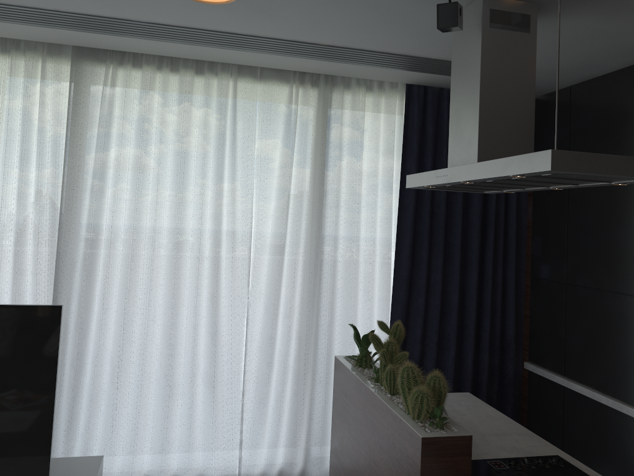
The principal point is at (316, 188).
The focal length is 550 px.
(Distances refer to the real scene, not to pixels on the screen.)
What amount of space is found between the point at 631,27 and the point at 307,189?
1961 millimetres

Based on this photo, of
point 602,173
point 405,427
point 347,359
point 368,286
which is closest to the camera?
point 602,173

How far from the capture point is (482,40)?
2.16 metres

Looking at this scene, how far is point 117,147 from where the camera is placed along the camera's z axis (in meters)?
3.21

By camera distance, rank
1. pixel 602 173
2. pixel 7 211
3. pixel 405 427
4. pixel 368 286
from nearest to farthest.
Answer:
pixel 602 173
pixel 405 427
pixel 7 211
pixel 368 286

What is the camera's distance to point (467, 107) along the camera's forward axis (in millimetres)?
2229

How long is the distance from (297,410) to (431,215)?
4.90 feet

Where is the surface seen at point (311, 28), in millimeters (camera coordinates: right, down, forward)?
(-28, -776, 2640)

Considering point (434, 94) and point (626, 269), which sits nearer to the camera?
point (626, 269)

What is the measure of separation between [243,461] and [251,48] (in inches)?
95.8

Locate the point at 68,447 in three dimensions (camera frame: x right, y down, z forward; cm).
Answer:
(-140, 145, 307)

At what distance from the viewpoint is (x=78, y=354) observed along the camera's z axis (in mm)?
3076

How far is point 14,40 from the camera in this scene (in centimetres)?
313

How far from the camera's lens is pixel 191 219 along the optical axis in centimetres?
334

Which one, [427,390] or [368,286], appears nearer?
[427,390]

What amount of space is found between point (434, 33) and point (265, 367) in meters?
2.16

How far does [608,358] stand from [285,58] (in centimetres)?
245

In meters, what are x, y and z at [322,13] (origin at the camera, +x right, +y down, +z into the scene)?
(0.02, -0.79, 2.44)

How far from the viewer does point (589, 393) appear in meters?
3.06

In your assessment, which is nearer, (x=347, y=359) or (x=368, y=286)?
(x=347, y=359)

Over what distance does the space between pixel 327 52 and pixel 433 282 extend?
165 centimetres

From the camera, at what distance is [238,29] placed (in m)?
2.71

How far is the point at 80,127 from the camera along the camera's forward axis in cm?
317
